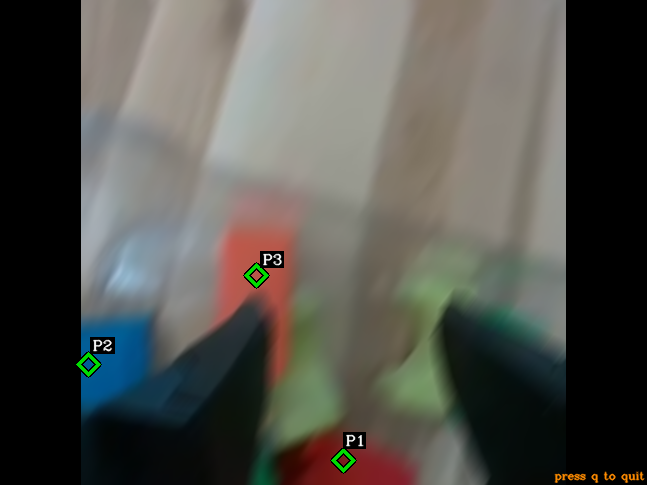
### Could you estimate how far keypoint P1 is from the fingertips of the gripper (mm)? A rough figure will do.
109 mm

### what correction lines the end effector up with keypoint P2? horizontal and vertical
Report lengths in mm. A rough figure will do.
left by 104 mm and down by 52 mm

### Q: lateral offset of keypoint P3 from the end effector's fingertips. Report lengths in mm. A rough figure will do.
left by 35 mm

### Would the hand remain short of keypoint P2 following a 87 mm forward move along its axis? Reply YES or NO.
NO

